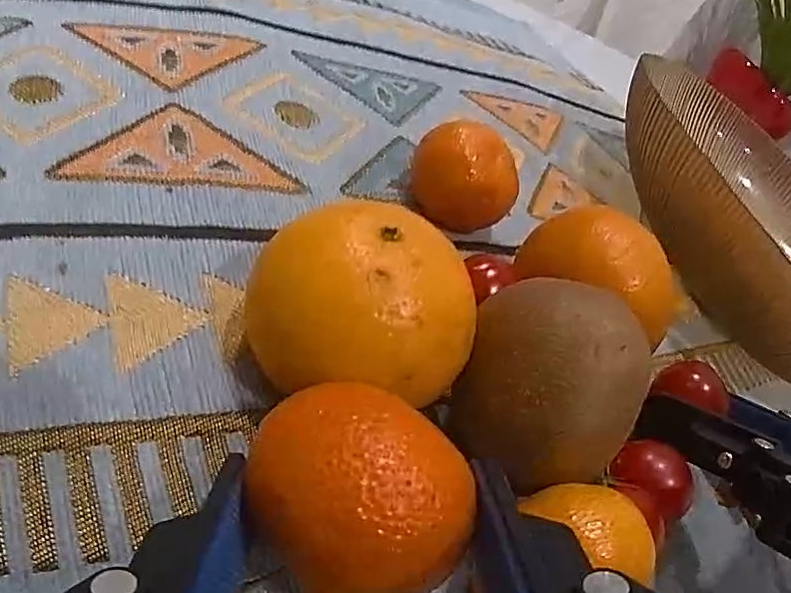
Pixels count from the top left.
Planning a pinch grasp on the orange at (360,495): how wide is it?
3.6 centimetres
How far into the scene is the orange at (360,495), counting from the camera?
9.8 centimetres
